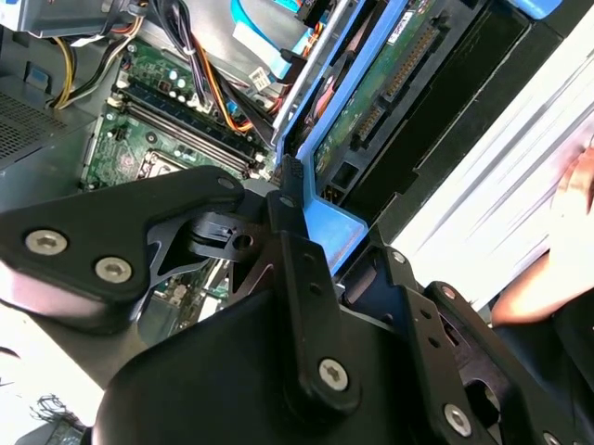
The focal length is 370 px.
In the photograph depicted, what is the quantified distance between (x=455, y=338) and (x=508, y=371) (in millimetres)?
16

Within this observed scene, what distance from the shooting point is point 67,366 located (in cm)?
6.1

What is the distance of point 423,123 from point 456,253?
0.373 metres

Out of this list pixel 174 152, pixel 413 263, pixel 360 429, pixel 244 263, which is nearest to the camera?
pixel 360 429

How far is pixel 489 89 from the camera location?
0.635ft

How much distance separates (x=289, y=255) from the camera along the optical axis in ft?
0.283

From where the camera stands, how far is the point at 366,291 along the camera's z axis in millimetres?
120

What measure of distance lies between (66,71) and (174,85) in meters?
0.091

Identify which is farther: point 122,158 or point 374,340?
point 122,158

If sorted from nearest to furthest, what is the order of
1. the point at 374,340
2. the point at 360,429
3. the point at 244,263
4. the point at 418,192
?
the point at 360,429
the point at 374,340
the point at 244,263
the point at 418,192

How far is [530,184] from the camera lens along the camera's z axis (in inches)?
15.92

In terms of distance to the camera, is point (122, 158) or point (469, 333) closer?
point (469, 333)

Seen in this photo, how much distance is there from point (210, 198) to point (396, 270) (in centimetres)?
6.1

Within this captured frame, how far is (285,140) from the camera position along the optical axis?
0.210m

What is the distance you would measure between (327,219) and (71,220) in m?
0.079

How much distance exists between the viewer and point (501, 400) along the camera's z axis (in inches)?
3.54

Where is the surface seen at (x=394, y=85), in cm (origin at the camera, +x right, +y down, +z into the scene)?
(3.3, -4.5, 12.3)

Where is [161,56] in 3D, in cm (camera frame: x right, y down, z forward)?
(-12.6, -15.3, 33.9)

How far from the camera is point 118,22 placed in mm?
291

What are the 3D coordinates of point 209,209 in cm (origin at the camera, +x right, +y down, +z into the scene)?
(-2.3, -0.3, 9.9)

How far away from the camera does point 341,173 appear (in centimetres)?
13.8

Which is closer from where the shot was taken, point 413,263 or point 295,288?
point 295,288

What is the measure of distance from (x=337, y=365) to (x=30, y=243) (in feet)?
0.188
